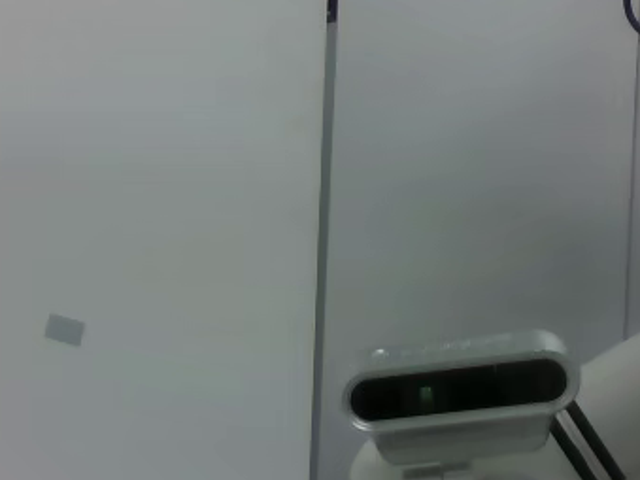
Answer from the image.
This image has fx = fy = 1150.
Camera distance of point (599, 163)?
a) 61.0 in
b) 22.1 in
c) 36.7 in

a

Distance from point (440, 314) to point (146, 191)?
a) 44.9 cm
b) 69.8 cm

b

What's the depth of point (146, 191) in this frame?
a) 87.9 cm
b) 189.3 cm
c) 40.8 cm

a

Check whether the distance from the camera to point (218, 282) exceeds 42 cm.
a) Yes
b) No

a

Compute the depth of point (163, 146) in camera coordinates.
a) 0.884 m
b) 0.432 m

a

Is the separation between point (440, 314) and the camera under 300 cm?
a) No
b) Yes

b

